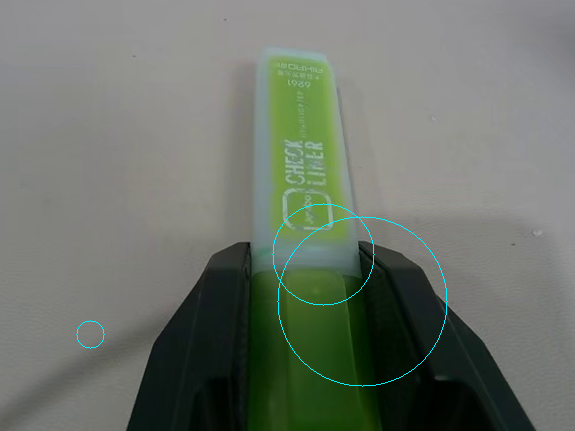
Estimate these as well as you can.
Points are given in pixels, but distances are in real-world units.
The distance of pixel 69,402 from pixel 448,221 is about 4.2 in.
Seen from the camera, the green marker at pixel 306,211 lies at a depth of 3.8 in.
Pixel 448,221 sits 4.6 in from the camera.
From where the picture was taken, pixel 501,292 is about 4.2 in away.
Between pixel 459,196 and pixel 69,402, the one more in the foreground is pixel 69,402.
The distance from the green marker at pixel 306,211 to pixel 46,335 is 2.6 in.
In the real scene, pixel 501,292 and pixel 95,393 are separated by 4.0 in, point to point.
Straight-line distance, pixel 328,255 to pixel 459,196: 2.1 in.
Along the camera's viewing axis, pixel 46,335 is 3.5 in out.
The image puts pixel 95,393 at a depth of 3.3 in.
